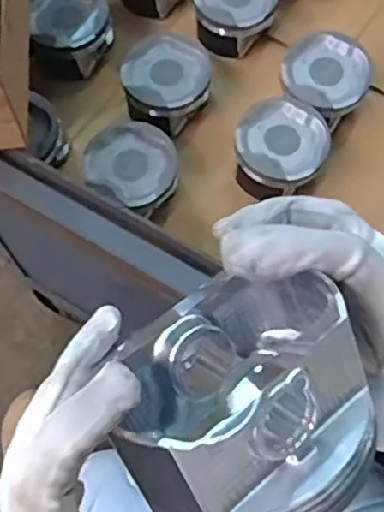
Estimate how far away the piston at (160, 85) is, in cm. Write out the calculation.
Edges: (169, 32), (170, 137)
Actual size: about 11.0 cm
Size in pixels = sqrt((170 - 169)^2 + (137 - 32)^2) = 105 px
Focal length: about 670 px
Distance = focal length * actual size / size in pixels = 670 * 11.0 / 105 = 70.2 cm
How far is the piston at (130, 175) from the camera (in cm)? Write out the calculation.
Edges: (144, 122), (145, 217)
Actual size: about 9.4 cm
Size in pixels = sqrt((145 - 144)^2 + (217 - 122)^2) = 95 px
Distance = focal length * actual size / size in pixels = 670 * 9.4 / 95 = 66.3 cm
